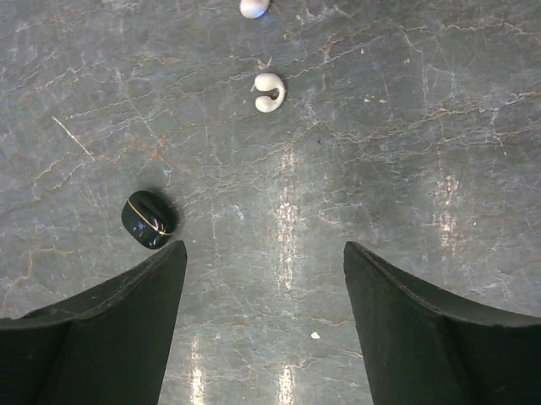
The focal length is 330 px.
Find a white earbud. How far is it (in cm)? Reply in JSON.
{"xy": [267, 82], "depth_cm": 24.1}
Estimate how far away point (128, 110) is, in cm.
30.8
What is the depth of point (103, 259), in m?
0.36
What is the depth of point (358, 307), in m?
0.13
